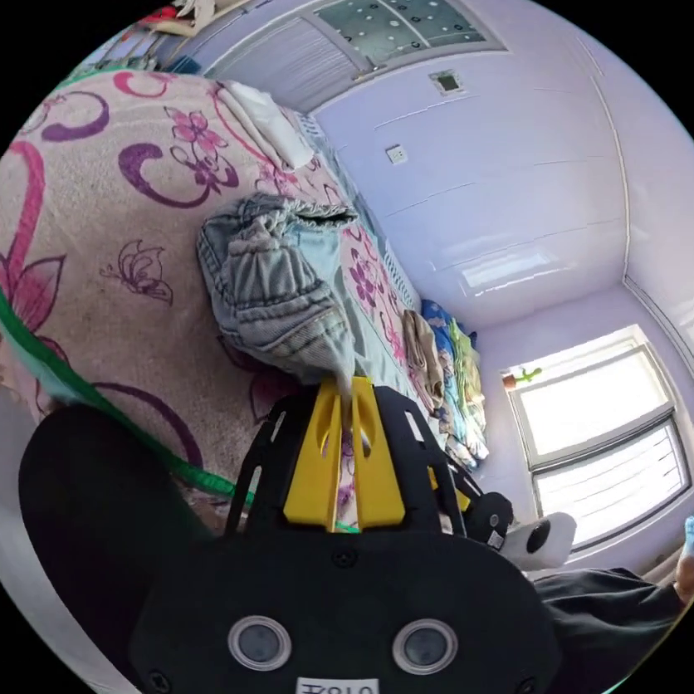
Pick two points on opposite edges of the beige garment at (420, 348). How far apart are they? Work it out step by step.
Physical size ≈ 72.3 cm
Edge pixels: (411, 310), (435, 407)
Size in pixels = √((435 − 411)² + (407 − 310)²) = 100 px
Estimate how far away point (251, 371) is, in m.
0.329
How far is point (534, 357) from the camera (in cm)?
240.7
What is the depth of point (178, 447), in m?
0.212
